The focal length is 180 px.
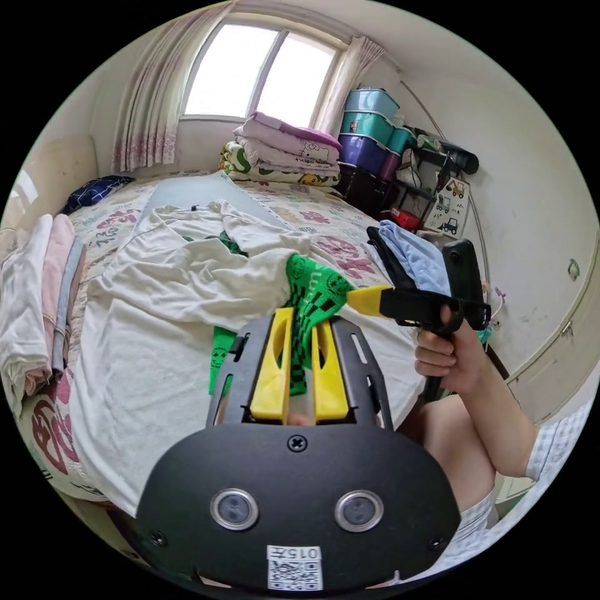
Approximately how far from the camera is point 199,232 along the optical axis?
425mm

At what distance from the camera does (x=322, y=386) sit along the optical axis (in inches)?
2.82

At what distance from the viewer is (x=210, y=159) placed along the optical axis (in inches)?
52.04

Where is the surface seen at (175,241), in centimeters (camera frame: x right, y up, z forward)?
(-32.8, 17.0, 37.3)

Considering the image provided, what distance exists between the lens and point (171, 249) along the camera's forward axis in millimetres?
333

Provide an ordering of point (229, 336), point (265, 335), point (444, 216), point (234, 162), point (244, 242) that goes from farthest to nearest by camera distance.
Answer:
point (444, 216) → point (234, 162) → point (244, 242) → point (229, 336) → point (265, 335)

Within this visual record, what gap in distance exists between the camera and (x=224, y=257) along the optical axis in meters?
0.342

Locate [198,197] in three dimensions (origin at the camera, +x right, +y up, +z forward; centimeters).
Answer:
(-51.3, 54.7, 69.0)

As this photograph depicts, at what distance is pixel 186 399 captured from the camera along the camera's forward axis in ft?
0.576

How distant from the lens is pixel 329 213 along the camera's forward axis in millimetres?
972

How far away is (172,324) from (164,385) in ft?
0.328

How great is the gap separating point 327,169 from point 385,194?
1018 millimetres

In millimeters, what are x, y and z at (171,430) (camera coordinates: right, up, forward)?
(-155, -149, 143)

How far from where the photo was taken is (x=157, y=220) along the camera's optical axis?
0.417 m

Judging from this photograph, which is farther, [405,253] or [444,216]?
[444,216]

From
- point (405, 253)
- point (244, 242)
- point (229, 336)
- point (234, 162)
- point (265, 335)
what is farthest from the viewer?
point (234, 162)

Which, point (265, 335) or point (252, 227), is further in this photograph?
point (252, 227)

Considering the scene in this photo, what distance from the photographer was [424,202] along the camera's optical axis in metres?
1.711

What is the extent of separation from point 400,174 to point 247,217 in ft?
6.985

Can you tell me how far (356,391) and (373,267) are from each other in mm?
612

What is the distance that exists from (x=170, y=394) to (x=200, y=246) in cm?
29.4

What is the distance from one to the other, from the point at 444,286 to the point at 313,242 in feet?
1.561

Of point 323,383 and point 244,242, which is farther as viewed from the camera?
point 244,242
